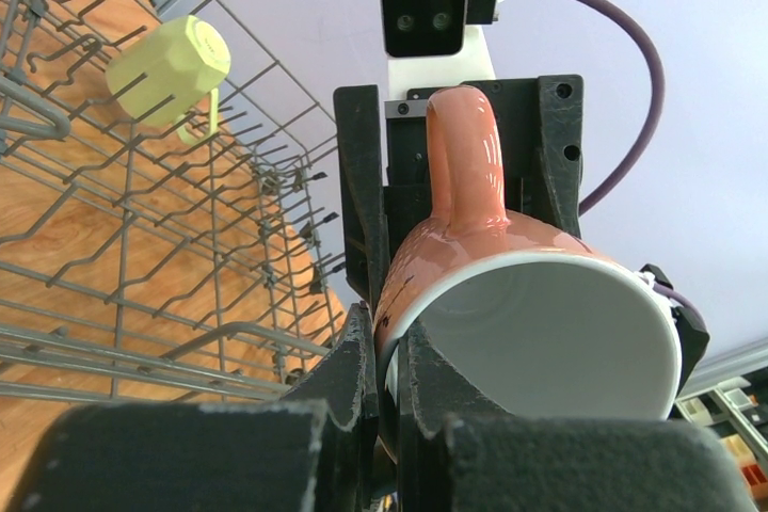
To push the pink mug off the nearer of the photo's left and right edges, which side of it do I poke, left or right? left
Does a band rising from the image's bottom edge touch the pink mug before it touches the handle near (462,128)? yes
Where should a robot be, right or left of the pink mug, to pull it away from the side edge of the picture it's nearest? left
